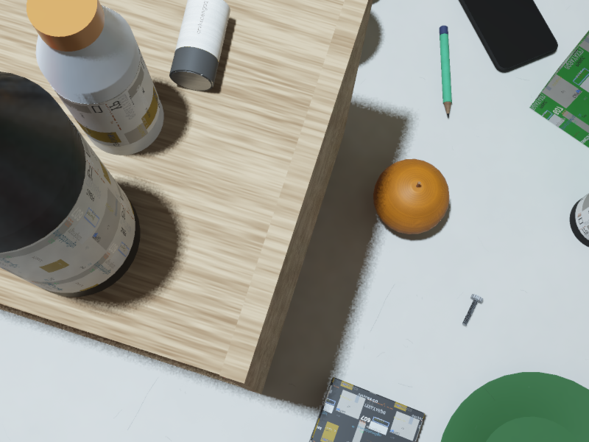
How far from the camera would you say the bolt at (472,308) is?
69.1 cm

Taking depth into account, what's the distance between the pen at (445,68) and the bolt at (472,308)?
25.2 cm

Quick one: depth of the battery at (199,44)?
40.7 cm

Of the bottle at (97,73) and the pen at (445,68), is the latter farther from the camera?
Yes

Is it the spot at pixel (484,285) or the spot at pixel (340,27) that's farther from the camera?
The spot at pixel (484,285)

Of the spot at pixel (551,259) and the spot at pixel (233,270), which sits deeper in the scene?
The spot at pixel (551,259)

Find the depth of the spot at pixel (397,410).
64.6 cm

